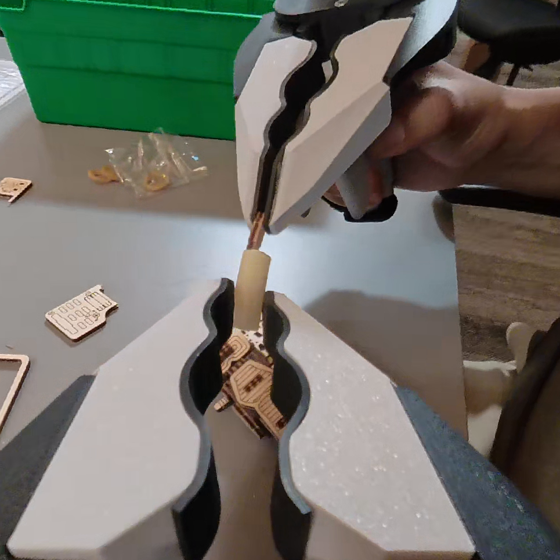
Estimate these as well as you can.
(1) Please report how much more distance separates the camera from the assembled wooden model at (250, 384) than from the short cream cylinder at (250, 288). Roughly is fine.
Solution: About 4 cm
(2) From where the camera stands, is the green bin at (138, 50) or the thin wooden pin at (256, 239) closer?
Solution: The thin wooden pin
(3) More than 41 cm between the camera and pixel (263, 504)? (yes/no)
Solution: No
